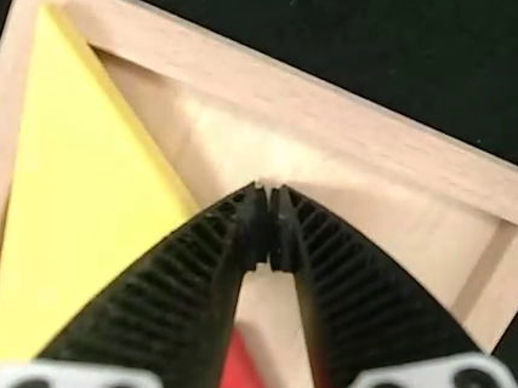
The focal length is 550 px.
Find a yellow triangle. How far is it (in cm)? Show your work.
Pixel: (80, 172)
Endpoints: (11, 186), (193, 214)
Apparent size = √((193 - 11)² + (214 - 186)²) = 184 px
Actual size ≈ 3.8 cm
Depth = focal length × actual size / apparent size = 550 × 3.8 / 184 = 11.4 cm
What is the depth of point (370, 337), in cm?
8.7
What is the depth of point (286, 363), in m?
0.143
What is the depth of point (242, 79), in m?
0.117
